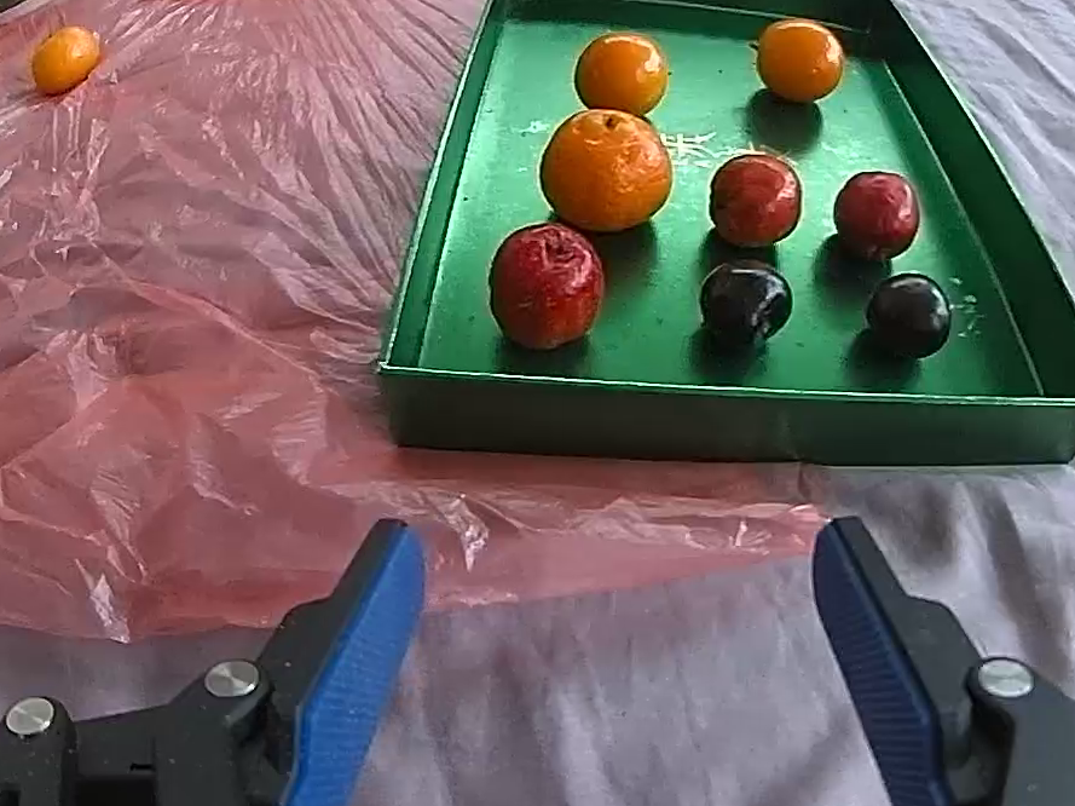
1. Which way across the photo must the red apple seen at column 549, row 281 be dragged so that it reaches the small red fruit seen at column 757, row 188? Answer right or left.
right
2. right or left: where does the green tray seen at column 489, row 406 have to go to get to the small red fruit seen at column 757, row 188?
right
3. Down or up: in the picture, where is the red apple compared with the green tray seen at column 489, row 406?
up
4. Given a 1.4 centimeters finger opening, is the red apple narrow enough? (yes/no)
no
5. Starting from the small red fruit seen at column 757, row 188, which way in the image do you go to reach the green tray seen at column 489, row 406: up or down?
down
